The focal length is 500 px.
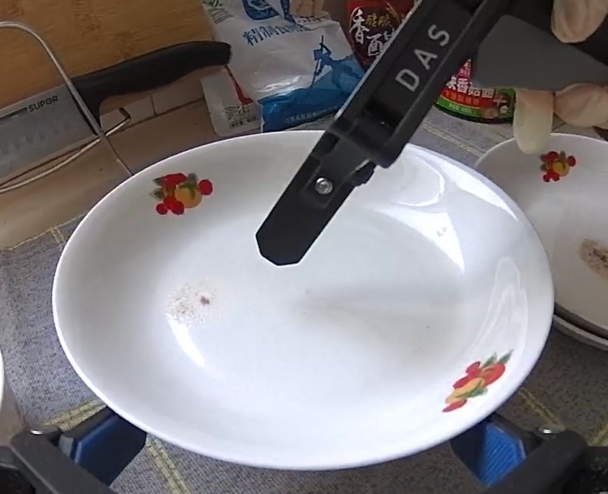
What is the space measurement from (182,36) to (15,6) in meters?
0.137

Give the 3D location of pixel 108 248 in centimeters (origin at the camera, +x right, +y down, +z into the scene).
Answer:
(-7.5, 0.0, 18.0)

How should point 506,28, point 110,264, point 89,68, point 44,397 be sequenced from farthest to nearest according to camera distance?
point 89,68 > point 44,397 > point 110,264 > point 506,28

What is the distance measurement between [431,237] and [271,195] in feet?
0.246

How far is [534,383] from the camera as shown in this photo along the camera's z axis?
0.691 feet

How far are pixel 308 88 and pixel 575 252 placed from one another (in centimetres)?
24.1

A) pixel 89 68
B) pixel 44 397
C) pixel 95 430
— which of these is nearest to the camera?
pixel 95 430

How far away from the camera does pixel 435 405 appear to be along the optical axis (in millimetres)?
134

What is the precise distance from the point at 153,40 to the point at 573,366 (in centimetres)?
36.1

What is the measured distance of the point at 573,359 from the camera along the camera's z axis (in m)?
0.218

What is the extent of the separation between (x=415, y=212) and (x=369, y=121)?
0.294 feet

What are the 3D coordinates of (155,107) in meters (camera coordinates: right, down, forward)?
(-0.143, -0.136, 0.452)

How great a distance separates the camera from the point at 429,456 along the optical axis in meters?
0.189

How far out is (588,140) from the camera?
0.976 feet

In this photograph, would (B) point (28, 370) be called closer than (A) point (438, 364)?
No

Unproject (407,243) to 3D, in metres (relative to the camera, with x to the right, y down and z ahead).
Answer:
(0.042, -0.002, 0.199)

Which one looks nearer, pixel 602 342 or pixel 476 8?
pixel 476 8

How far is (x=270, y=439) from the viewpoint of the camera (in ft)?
0.426

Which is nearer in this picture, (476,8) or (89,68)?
(476,8)

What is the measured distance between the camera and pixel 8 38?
0.931ft

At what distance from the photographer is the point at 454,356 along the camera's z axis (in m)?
0.154

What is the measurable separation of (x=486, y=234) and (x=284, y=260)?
0.254 feet

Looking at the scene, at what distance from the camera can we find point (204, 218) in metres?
0.216
